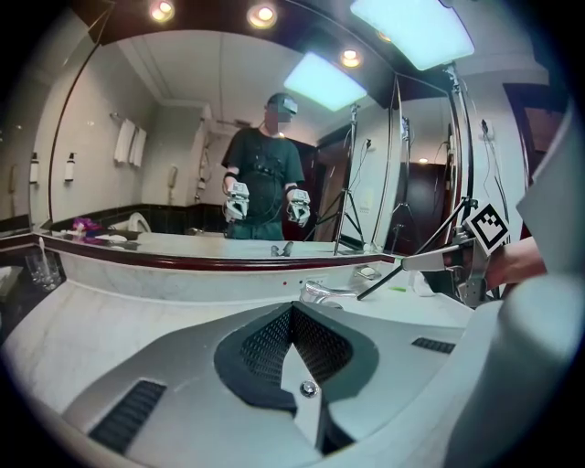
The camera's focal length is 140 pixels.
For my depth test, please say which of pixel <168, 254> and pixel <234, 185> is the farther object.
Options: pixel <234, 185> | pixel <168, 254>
pixel <234, 185>

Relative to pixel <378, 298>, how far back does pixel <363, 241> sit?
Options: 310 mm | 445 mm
445 mm

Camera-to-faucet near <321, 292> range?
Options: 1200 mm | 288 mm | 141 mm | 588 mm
288 mm

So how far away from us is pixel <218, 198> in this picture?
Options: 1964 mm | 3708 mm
1964 mm

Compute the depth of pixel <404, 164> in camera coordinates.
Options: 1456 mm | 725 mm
725 mm

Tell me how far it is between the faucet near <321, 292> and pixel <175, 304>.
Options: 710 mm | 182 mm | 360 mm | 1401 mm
360 mm

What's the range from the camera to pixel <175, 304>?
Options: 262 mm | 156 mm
262 mm

